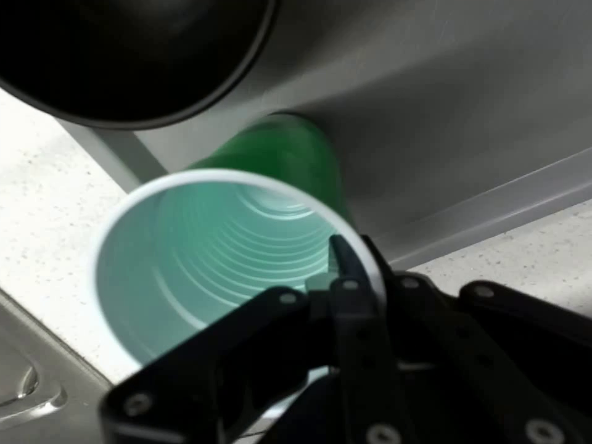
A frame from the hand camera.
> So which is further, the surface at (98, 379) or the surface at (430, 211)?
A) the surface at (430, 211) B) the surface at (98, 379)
B)
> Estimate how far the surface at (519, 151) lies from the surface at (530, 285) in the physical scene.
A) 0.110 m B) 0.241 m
A)
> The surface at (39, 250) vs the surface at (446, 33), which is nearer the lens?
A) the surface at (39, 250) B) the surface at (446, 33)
B)
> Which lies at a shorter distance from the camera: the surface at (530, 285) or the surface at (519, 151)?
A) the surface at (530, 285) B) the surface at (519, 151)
B)
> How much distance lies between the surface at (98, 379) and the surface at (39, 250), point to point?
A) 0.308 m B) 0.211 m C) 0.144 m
C)
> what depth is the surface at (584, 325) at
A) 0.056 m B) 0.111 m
B)
